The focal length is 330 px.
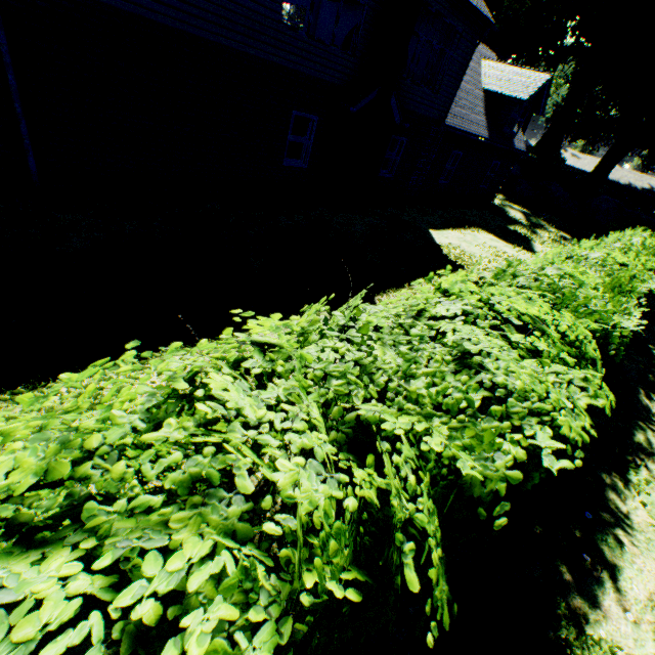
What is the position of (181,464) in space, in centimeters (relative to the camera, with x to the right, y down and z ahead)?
(-117, 110, 263)

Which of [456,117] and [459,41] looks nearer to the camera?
[459,41]

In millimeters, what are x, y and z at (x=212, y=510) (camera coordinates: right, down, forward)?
(-532, 844, 1514)

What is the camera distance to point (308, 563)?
1574 mm

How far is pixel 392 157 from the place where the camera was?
1399 centimetres

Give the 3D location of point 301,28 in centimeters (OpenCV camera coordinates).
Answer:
(-335, -3842, 4203)

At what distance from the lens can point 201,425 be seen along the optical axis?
1918mm

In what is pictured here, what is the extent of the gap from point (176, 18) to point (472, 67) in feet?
57.7

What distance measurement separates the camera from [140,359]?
474 centimetres

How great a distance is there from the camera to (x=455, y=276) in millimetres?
4078

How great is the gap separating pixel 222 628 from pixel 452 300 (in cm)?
366

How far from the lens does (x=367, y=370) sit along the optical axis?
2.86 m

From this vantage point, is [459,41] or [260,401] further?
[459,41]

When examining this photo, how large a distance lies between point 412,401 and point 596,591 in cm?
403

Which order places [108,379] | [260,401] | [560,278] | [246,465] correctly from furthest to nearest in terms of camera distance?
[560,278], [108,379], [260,401], [246,465]

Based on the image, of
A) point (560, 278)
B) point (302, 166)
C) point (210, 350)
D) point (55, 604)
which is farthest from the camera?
point (302, 166)

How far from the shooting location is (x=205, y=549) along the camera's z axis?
4.35 ft

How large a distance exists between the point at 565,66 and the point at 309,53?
56425 millimetres

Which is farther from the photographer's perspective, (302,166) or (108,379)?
(302,166)

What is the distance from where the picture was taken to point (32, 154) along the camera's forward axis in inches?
273

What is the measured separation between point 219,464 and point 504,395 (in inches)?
84.4

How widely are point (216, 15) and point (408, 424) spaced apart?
9.97 m

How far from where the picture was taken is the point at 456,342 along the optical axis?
10.8 ft
